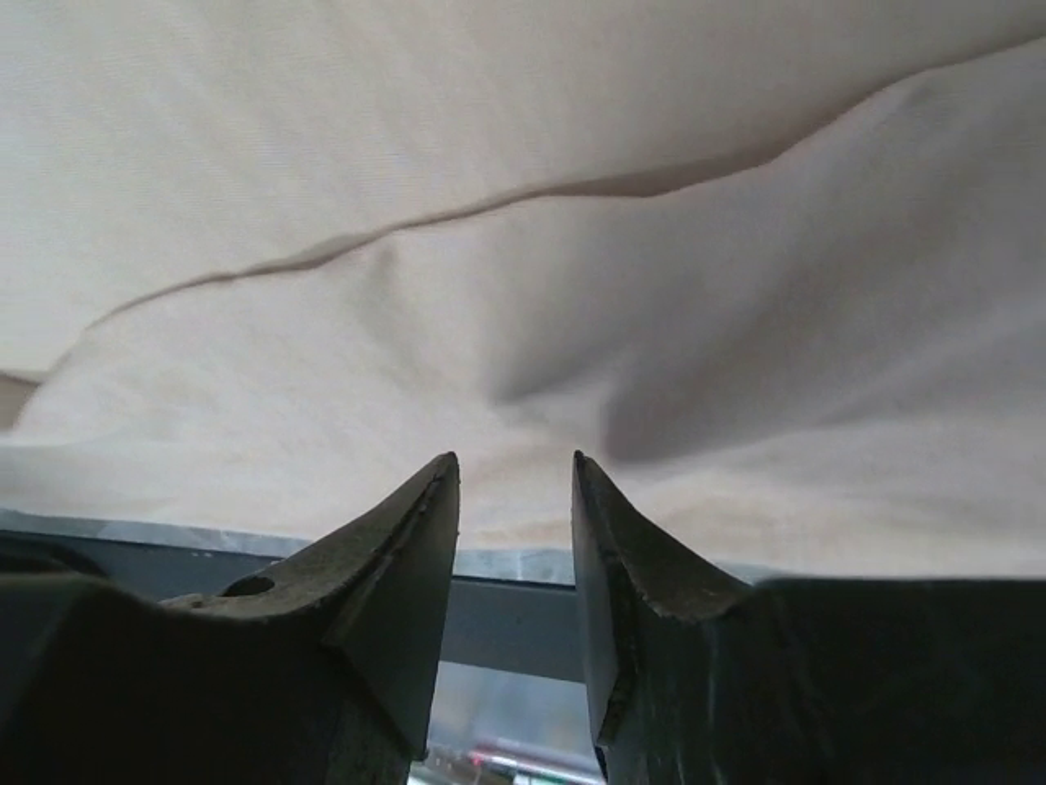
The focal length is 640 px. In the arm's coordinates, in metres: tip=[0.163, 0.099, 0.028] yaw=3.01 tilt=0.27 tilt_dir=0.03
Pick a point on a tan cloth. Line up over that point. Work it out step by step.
Tan cloth: pixel (793, 347)
Spot straight below the gripper: (535, 406)
Error right in the picture ~ 0.051 m
Error up in the picture ~ 0.037 m
Picture right, in the arm's axes = (cos(yaw), sin(yaw)) = (cos(3.01), sin(3.01)) = (-0.991, 0.131)
Picture up, in the arm's axes = (-sin(yaw), cos(yaw)) = (-0.131, -0.991)
Move = error right * picture right + error up * picture up = 0.051 * (-0.991, 0.131) + 0.037 * (-0.131, -0.991) = (-0.055, -0.030) m
New position = tip + move = (0.163, 0.099) + (-0.055, -0.030) = (0.108, 0.069) m
Length of the move = sqrt((-0.055)**2 + (-0.030)**2) = 0.063 m
Lined up before the move (within 0.02 m)? 0.063 >= 0.02, so no
